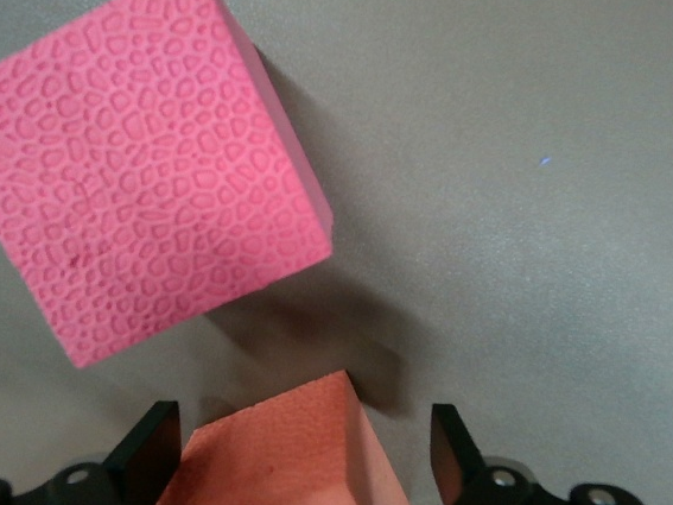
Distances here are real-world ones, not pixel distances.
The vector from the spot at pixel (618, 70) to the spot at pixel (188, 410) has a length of 18.1 cm.
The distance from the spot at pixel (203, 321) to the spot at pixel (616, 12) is 16.3 cm.
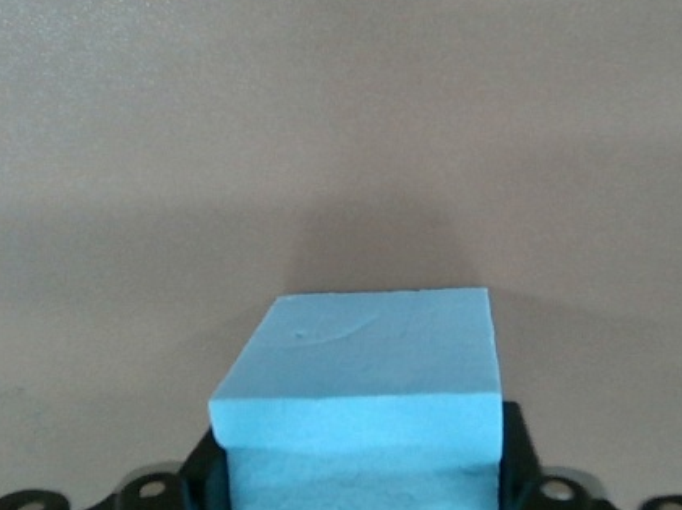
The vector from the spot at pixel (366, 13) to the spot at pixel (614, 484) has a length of 15.5 cm.
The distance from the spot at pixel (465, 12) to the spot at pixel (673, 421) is 13.2 cm.
